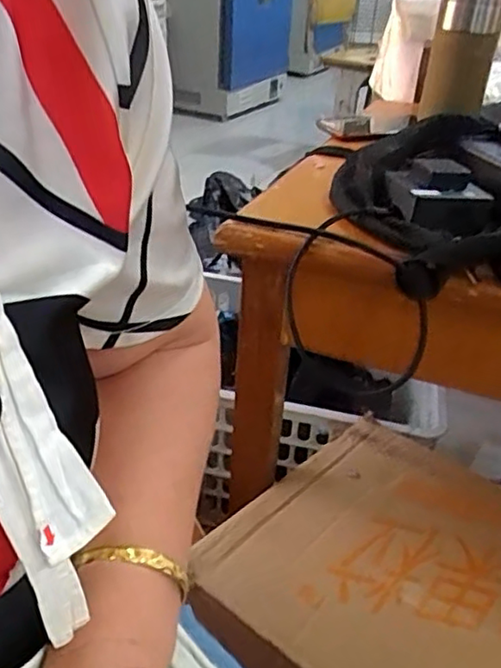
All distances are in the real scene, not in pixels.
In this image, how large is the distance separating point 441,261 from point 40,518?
361 millimetres

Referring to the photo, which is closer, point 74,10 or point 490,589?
point 74,10

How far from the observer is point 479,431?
122.0 cm

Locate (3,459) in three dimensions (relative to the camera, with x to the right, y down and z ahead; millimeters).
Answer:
(-78, 40, 199)

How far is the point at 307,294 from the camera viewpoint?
0.57 meters

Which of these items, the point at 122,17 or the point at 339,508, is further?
the point at 339,508

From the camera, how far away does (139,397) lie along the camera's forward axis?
1.139ft

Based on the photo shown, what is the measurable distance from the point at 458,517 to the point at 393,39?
76.8 cm

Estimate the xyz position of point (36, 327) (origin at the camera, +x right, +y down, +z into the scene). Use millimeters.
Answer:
(-69, -2, 206)

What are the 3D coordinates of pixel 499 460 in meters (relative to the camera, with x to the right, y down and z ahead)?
(0.453, 0.231, 1.149)

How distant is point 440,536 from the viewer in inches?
23.93

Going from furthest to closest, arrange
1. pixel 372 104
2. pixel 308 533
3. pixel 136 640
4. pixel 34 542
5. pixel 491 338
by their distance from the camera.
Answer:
1. pixel 372 104
2. pixel 308 533
3. pixel 491 338
4. pixel 136 640
5. pixel 34 542

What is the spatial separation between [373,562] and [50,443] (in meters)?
0.45

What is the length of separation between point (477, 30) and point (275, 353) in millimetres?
412

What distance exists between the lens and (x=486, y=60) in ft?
2.37

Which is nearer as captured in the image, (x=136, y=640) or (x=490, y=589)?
(x=136, y=640)

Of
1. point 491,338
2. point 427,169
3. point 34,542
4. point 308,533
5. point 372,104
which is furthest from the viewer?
point 372,104

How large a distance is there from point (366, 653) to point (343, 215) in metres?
0.37

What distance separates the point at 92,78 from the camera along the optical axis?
8.60 inches

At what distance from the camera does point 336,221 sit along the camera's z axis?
55.2 centimetres

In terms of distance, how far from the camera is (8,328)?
0.20m

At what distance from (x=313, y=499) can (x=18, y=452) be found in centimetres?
49.4

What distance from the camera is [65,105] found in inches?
8.67
